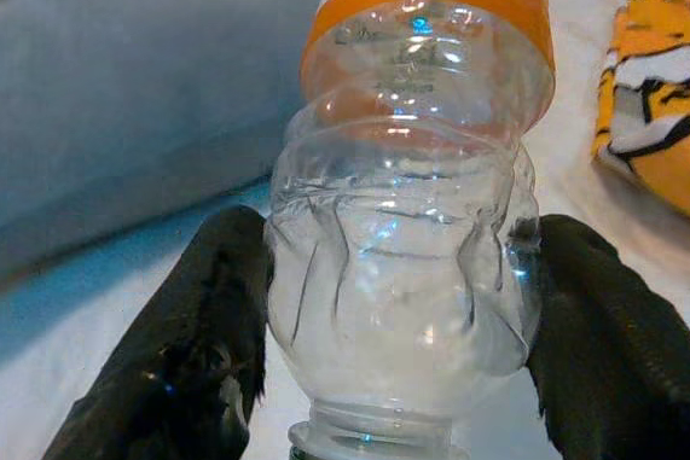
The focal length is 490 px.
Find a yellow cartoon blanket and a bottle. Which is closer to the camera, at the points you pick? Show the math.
Yellow cartoon blanket: at (671, 86), depth ~ 37.7 cm
Bottle: at (434, 343), depth ~ 7.5 cm
Comparison: 7.5 < 37.7
Closer: bottle
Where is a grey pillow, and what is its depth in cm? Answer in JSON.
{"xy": [133, 89], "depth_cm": 27.3}
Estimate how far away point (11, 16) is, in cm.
28.1
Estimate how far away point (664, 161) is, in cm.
26.1
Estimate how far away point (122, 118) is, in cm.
27.1
